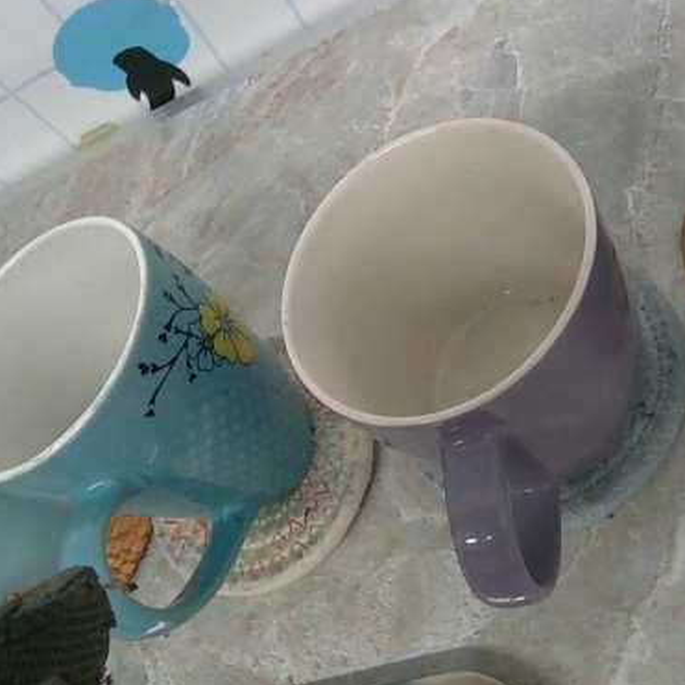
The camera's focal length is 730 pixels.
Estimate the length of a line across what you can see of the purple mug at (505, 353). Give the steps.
Real size ~ 11.2 cm
Opposite edges: (354, 168), (597, 466)
Size in the image = sqrt((597 - 354)**2 + (466 - 168)**2) = 385 px
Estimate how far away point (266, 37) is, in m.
0.457
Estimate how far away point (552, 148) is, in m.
0.176
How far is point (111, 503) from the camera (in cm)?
19.3
